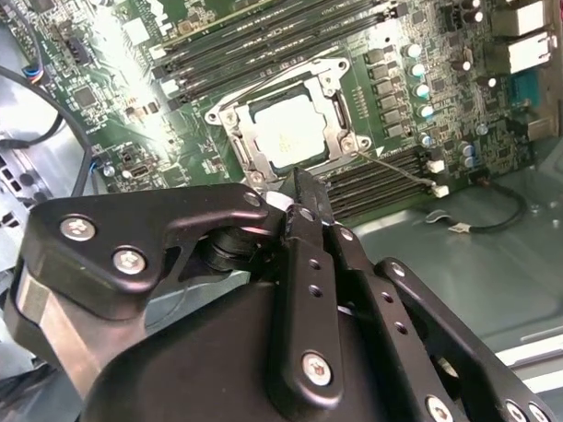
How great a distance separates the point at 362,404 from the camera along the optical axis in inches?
2.72

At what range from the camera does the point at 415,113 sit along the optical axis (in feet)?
0.85

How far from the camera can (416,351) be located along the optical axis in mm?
79

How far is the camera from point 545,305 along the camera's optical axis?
0.18 metres

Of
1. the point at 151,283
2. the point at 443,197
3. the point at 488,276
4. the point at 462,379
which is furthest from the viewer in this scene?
the point at 443,197

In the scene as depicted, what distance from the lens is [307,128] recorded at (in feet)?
0.83

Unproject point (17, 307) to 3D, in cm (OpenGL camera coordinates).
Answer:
(-5.5, -2.0, -7.5)

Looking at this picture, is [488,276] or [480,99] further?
[480,99]

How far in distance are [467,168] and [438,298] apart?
20.1 cm

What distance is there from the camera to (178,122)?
257mm

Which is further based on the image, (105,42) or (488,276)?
(105,42)

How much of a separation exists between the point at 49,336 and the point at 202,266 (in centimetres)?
4.3

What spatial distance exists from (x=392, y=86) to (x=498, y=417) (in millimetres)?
214

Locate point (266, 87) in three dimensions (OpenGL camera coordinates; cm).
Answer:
(-1.0, 8.4, -24.5)

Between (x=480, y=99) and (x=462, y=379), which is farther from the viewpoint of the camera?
(x=480, y=99)

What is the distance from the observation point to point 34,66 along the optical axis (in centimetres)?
22.6

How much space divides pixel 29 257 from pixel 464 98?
0.27 m

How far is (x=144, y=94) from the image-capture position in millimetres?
248

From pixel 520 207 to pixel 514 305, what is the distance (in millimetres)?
79

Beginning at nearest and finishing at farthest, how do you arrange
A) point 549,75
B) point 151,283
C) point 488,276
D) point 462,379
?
point 151,283, point 462,379, point 488,276, point 549,75

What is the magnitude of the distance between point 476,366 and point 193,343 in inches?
2.75

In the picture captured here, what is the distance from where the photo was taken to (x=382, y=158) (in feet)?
0.89

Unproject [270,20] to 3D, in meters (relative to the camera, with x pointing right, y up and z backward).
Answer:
(-0.007, 0.120, -0.228)
